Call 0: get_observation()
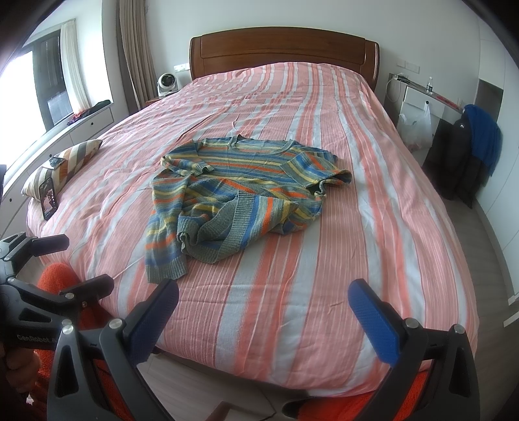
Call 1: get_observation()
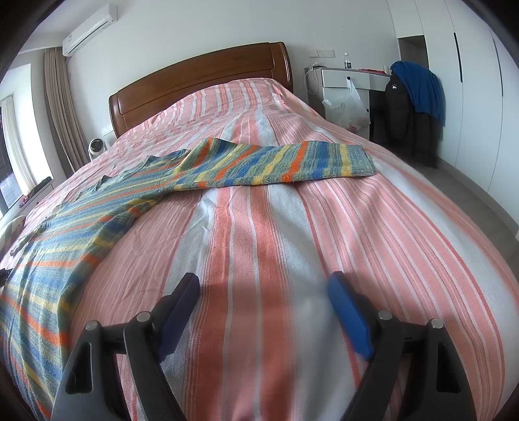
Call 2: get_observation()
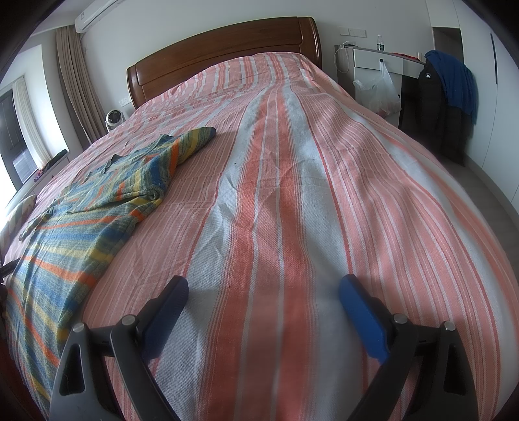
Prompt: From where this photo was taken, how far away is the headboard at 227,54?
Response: 1.156 m

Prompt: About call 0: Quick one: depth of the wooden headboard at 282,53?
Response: 1.263 m

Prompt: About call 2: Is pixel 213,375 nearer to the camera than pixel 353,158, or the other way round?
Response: pixel 213,375

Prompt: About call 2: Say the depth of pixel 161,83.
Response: 1.315 m

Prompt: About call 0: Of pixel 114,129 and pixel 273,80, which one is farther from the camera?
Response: pixel 273,80

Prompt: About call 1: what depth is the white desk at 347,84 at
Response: 1.110 m

